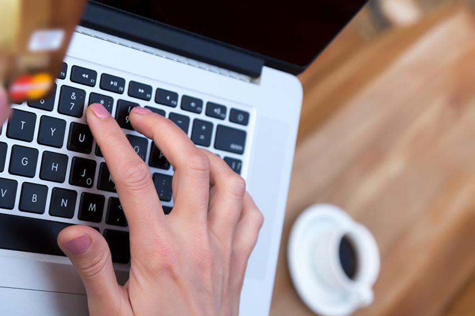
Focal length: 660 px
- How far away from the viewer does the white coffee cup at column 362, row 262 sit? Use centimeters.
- 61.1 centimeters.
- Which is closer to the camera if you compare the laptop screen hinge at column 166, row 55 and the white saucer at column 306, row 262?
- The laptop screen hinge.
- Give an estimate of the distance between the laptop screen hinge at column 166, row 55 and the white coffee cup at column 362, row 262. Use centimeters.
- 27.3 centimeters.
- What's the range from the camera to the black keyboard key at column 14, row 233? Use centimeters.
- 44.4 centimeters.
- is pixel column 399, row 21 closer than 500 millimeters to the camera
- No.
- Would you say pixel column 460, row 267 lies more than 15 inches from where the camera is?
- Yes.
